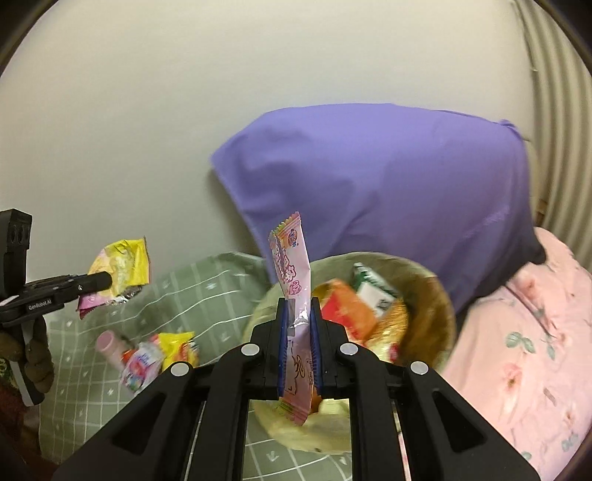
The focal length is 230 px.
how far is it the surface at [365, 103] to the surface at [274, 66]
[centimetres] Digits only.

18.7

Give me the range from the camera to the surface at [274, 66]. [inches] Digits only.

11.6

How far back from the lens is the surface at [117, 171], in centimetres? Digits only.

28.6

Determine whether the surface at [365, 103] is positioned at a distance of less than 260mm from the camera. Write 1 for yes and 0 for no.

0

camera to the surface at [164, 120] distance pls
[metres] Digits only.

0.280

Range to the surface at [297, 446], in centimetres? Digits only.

19.3

